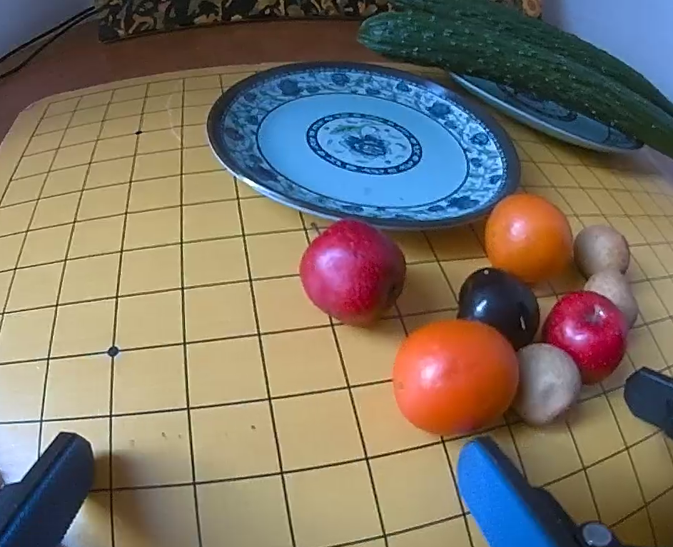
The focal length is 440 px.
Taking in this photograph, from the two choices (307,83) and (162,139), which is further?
(307,83)

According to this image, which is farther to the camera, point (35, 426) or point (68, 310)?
point (68, 310)

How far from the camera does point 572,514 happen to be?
0.347 feet

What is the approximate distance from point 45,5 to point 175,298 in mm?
415

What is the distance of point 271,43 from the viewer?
317 mm

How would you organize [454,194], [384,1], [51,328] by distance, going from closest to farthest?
1. [51,328]
2. [454,194]
3. [384,1]

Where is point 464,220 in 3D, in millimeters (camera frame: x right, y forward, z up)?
(48, 160, 20)

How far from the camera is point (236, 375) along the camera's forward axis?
4.92 inches

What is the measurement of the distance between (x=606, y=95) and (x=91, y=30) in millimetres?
458

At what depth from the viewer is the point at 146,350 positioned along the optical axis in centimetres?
12.6

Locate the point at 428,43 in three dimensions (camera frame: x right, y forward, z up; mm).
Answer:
(58, 230, 136)

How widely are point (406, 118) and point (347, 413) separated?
0.562 ft

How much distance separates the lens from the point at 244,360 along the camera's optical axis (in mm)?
129

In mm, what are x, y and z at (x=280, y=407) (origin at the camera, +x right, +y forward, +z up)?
(-16, 120, -38)

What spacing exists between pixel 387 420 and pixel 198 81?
23.4 centimetres

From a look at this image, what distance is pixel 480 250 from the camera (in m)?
0.174

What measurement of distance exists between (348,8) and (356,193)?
0.304m

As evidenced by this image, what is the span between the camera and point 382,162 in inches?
7.83

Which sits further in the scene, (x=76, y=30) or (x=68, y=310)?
(x=76, y=30)

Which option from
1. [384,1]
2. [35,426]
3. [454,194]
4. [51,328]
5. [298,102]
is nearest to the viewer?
[35,426]

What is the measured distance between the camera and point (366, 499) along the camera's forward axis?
0.105m

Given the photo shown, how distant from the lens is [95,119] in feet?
0.713

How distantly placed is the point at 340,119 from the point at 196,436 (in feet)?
0.568
